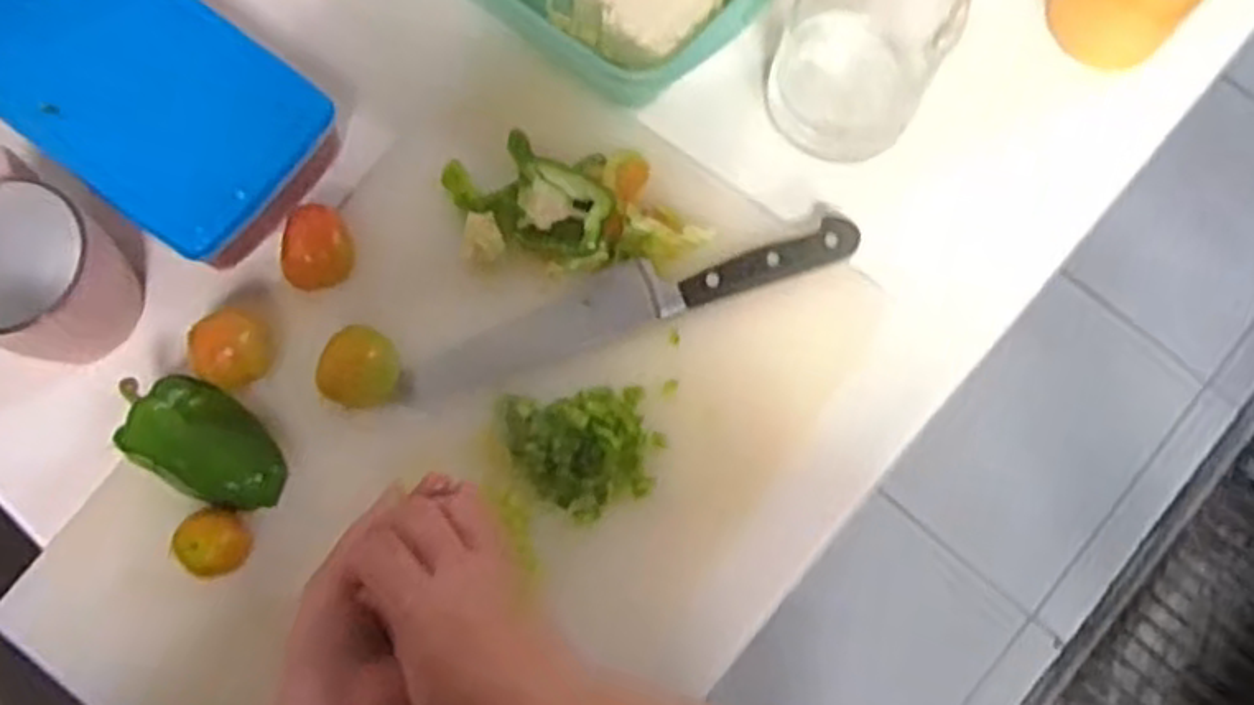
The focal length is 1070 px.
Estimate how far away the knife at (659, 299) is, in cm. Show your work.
Opposite edges: (404, 379), (852, 220)
Actual size across the view ≈ 28.1 cm
Apparent size = √((852 - 404)² + (379 - 220)²) = 475 px
Depth = focal length × actual size / apparent size = 1070 × 28.1 / 475 = 63.3 cm
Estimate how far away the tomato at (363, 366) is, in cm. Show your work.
Opposite edges: (315, 369), (402, 369)
Actual size across the view ≈ 5.0 cm
Apparent size = 402 - 315 = 87 px
Depth = focal length × actual size / apparent size = 1070 × 5.0 / 87 = 61.5 cm
